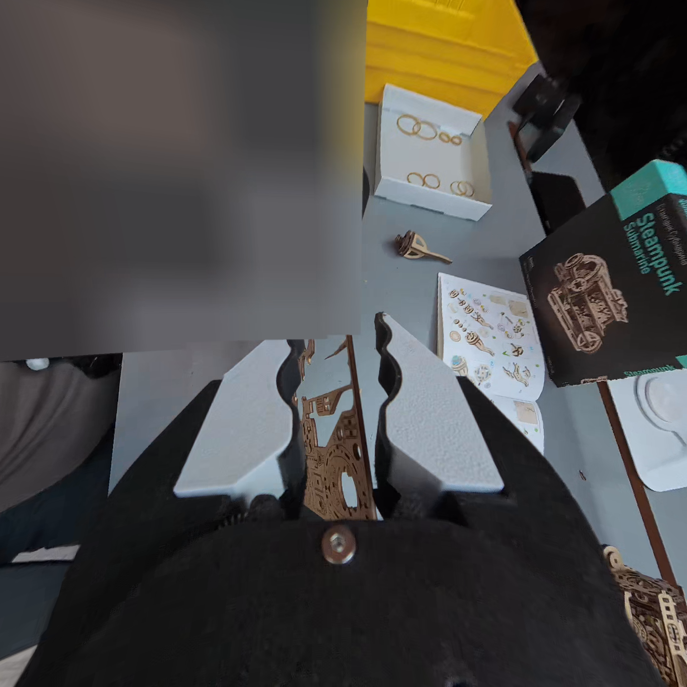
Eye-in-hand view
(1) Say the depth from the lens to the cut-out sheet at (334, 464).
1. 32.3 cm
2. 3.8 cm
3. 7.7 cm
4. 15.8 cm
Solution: 4
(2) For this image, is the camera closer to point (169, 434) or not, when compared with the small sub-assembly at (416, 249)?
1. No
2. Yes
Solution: 2
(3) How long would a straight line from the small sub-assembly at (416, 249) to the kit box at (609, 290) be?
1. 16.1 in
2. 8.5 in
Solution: 2
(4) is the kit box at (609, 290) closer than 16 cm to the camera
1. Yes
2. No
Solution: 2
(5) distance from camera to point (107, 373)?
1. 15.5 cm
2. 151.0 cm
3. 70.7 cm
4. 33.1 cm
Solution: 4
